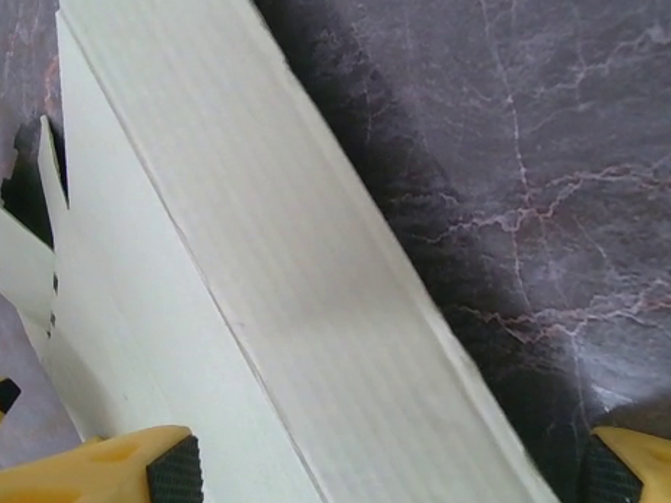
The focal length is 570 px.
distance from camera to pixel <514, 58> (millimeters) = 81
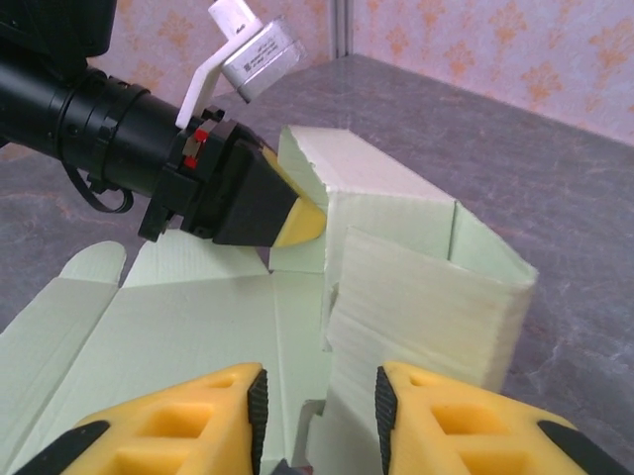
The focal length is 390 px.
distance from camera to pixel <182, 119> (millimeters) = 203
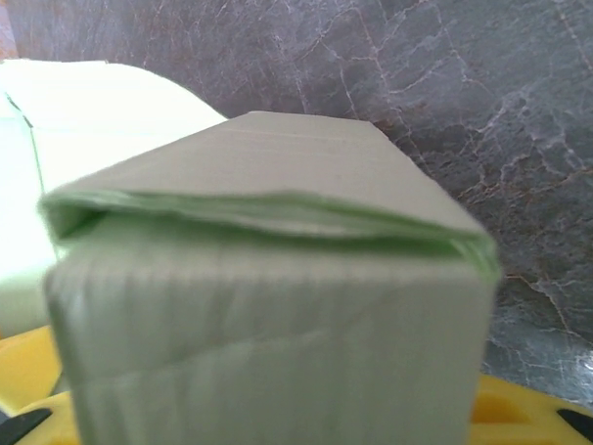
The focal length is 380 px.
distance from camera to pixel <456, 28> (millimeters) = 99
